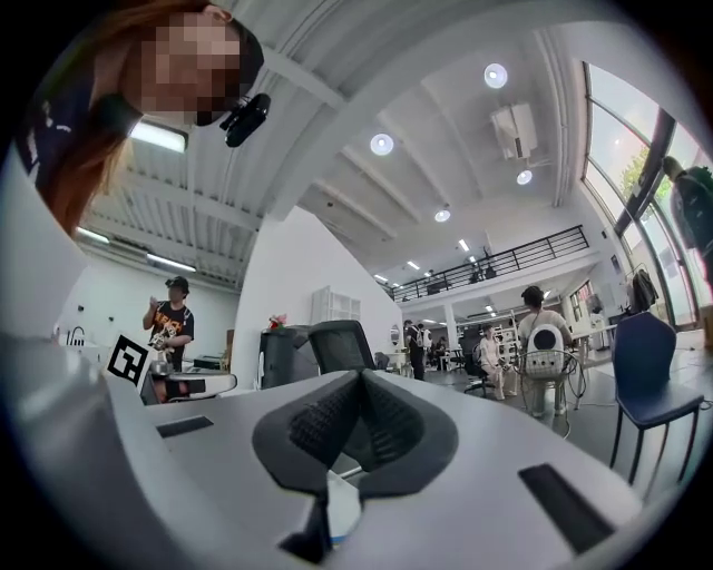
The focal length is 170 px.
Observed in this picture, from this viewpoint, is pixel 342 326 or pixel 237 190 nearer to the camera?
pixel 342 326

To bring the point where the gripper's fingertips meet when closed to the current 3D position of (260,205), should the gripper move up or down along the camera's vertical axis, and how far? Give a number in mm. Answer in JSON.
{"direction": "up", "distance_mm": 1192}

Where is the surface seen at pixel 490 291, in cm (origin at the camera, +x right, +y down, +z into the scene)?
(447.3, 14.7, 498.3)

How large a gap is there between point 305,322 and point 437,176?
605.5 cm

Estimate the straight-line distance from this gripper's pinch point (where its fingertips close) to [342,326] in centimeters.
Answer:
54.4

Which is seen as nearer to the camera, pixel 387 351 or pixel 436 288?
pixel 387 351

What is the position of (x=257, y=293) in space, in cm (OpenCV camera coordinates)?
(-108.5, 6.9, 162.7)

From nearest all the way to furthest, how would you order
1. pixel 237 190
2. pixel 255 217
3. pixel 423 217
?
pixel 237 190
pixel 255 217
pixel 423 217

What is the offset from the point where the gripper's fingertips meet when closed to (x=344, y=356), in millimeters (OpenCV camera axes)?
(-61, 247, 585)

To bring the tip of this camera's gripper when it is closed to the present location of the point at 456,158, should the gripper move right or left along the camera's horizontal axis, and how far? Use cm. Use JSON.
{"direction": "right", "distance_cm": 303.2}

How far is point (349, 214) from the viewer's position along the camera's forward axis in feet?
21.22

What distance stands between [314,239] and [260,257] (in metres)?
1.78

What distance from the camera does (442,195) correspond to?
5484 millimetres

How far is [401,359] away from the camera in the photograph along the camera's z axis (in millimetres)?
4101

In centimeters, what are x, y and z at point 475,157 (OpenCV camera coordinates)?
(354.6, -401.5, 387.1)

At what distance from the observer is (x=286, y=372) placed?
47.49 inches

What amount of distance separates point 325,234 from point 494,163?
18.879 feet

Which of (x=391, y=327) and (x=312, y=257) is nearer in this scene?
(x=312, y=257)

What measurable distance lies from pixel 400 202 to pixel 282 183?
17.709 ft

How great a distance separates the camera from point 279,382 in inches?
46.34

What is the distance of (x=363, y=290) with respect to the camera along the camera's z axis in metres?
4.06

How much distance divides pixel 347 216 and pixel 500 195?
613.1 centimetres

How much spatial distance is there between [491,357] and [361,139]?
6168 millimetres

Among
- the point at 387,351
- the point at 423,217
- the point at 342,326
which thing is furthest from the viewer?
the point at 423,217

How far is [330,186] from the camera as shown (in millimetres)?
5450

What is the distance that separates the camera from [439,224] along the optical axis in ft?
21.26

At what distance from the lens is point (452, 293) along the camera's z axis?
5.75 metres
